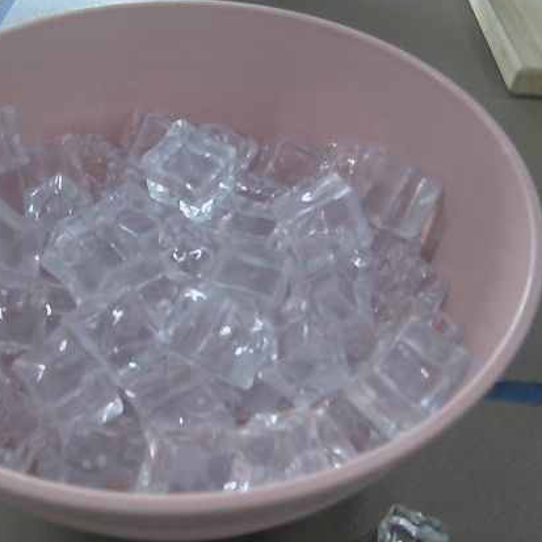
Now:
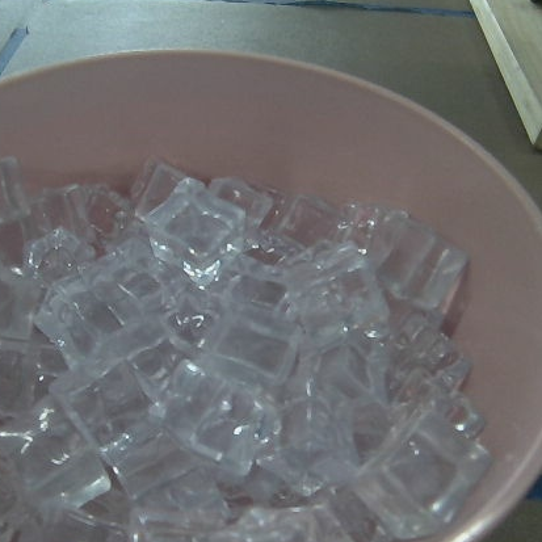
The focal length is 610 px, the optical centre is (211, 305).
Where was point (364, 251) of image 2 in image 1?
[347, 183]
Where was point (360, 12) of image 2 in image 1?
out of view
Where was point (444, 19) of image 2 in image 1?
out of view
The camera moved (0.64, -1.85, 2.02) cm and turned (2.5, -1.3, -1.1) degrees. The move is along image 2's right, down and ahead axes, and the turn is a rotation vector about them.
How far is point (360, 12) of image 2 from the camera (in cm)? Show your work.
In image 1: out of view, so can't triangulate
Depth by eye ≈ 47.5 cm
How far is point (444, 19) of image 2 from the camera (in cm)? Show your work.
In image 1: out of view, so can't triangulate
Depth by eye ≈ 47.0 cm
